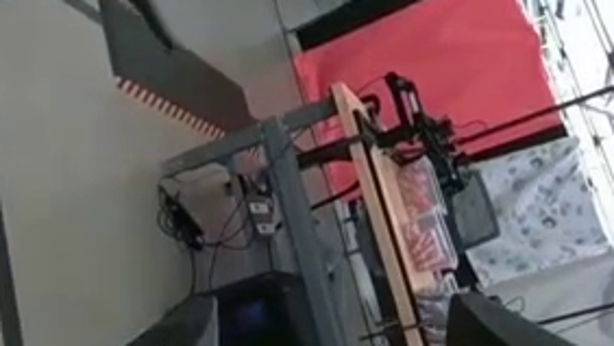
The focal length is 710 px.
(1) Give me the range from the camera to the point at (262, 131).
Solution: 2750mm.
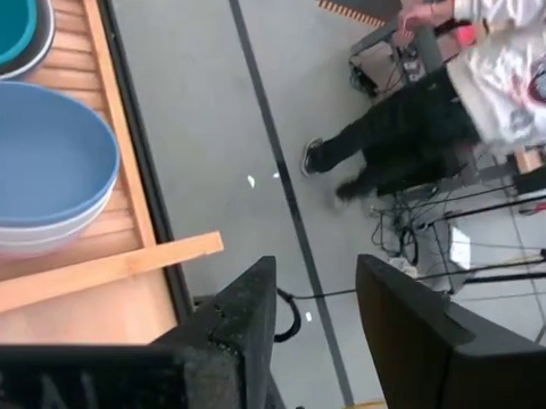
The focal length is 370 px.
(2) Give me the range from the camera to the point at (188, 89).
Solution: 1610mm.
